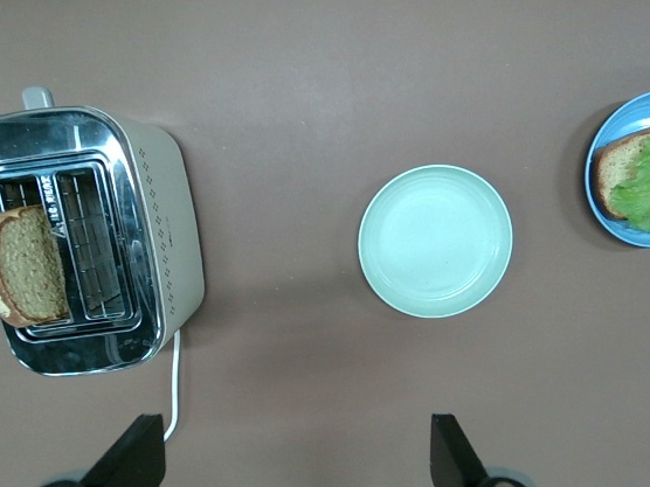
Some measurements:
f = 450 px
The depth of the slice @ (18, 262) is 388 millimetres.
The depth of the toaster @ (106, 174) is 402 millimetres.
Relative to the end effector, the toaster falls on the left.
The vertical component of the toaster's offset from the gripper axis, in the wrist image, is 111 millimetres up.
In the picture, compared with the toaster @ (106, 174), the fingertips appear lower.
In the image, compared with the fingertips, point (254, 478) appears lower.
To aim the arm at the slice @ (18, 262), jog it 258 millimetres left and 34 millimetres up.
